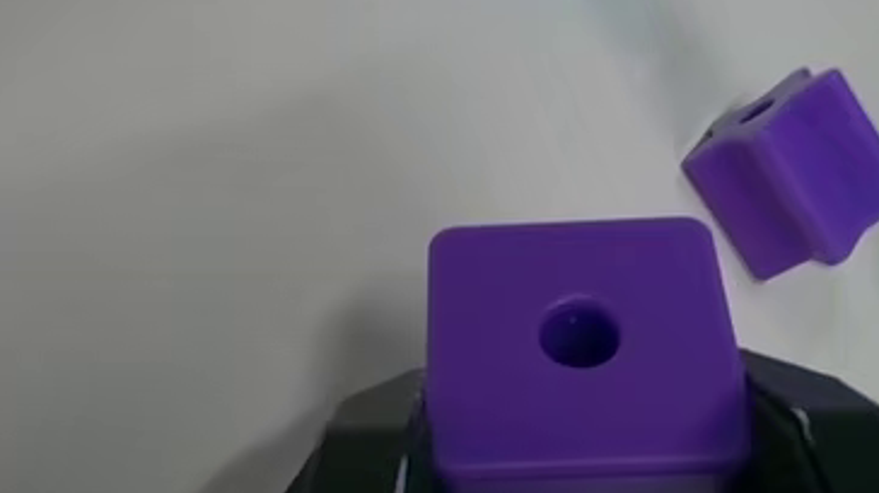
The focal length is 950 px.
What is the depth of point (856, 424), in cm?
7.5
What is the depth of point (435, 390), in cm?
8.7
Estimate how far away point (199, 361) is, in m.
0.100
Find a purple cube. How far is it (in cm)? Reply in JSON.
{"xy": [578, 399], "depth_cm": 8.6}
